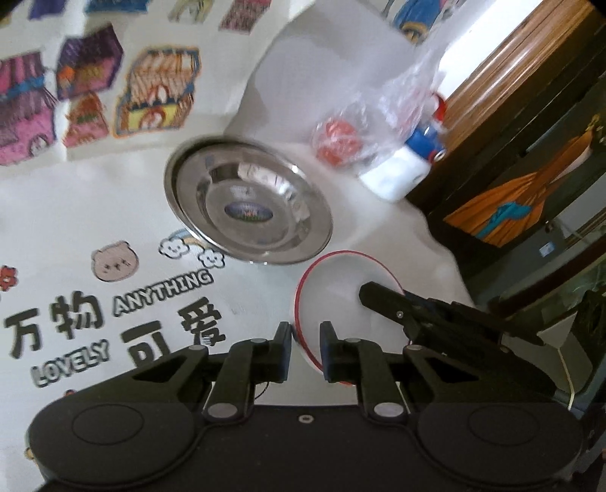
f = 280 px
camera range to the surface at (188, 152) (centimetres): 24.6
the surface at (148, 202) vs the surface at (481, 287) closest: surface at (148, 202)
the surface at (290, 135)/the surface at (497, 385) farther from lens: surface at (290, 135)
